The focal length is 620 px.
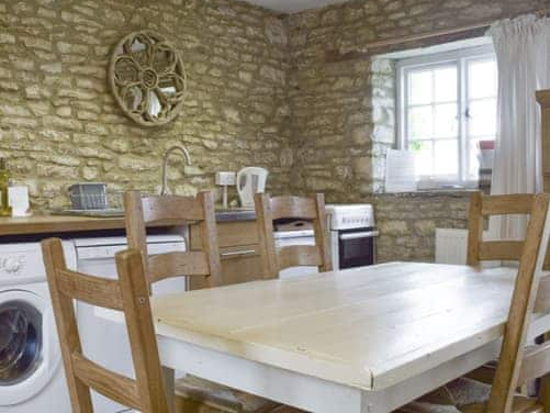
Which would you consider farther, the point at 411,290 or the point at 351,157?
the point at 351,157

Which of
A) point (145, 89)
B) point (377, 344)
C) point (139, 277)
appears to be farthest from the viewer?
point (145, 89)

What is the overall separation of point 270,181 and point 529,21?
220 centimetres

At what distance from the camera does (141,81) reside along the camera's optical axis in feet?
13.2

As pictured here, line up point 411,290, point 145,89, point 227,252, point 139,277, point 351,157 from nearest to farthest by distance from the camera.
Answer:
point 139,277
point 411,290
point 227,252
point 145,89
point 351,157

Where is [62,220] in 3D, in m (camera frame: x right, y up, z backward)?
(-0.93, -0.06, -2.67)

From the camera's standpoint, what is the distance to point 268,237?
2338 mm

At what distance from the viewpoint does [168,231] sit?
314 centimetres

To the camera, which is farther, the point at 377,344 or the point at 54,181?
the point at 54,181

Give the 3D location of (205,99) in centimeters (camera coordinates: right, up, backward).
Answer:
(-50, 78, -450)

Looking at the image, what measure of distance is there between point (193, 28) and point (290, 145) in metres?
1.30

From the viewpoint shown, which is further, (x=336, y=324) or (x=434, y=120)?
(x=434, y=120)

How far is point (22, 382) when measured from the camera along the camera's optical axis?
2.44 metres

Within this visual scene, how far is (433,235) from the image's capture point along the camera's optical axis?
440 cm

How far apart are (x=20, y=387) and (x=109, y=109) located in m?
1.98

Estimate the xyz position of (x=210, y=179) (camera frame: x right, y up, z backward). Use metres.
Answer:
(-0.48, 0.20, -4.53)

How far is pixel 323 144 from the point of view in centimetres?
498

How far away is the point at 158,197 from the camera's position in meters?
2.07

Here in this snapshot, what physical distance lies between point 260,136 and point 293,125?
1.24 feet

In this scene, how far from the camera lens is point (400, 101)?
4.83 meters

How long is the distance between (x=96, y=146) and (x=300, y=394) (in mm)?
2983

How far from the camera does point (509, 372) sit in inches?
55.5

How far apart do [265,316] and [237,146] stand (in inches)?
134
